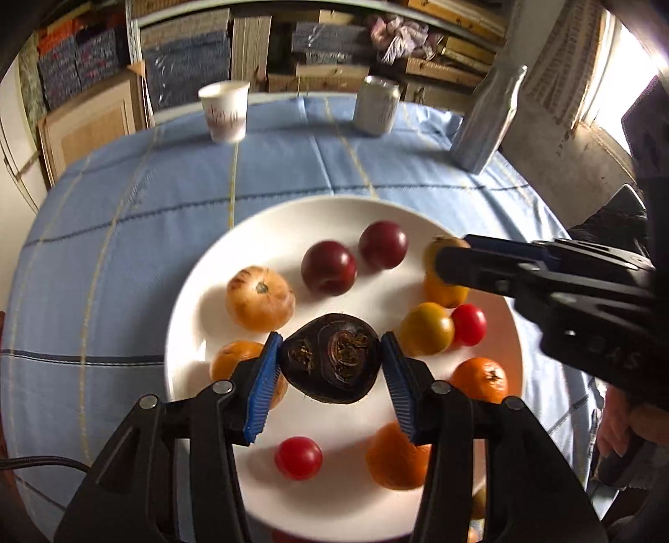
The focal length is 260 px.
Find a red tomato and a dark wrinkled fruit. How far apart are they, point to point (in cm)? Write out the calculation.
Red tomato: at (298, 457), depth ≈ 11.1 cm
Dark wrinkled fruit: at (330, 361), depth ≈ 10.2 cm
Difference across the image ≈ 6.4 cm
Depth difference = 11.1 - 10.2 = 0.9 cm
Total distance = sqrt(difference across the image^2 + depth difference^2) = sqrt(6.4^2 + 0.9^2) = 6.5 cm
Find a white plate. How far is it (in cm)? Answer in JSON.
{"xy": [289, 225], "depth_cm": 20.3}
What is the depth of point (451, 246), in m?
0.120
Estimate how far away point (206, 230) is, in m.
0.226
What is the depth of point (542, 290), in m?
0.063
